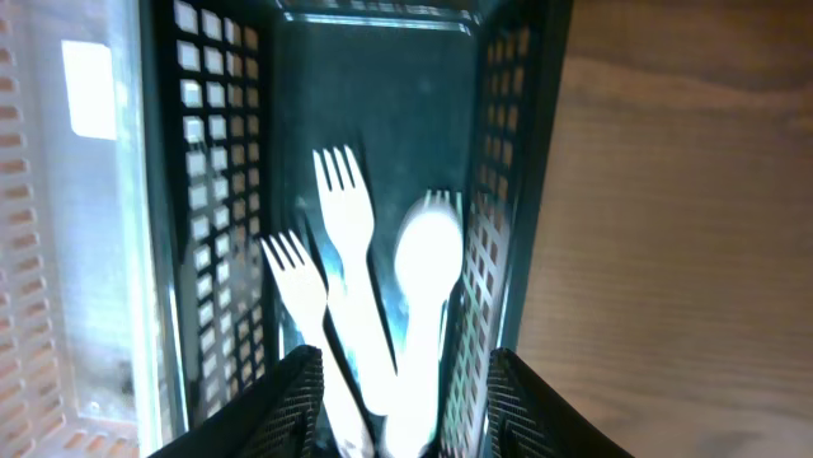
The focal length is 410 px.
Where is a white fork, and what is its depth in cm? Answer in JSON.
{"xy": [343, 195], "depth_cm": 21.6}
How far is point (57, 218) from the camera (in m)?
0.23
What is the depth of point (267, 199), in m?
0.21
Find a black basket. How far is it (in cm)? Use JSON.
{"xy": [413, 80], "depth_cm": 20.1}
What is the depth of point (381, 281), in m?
0.23
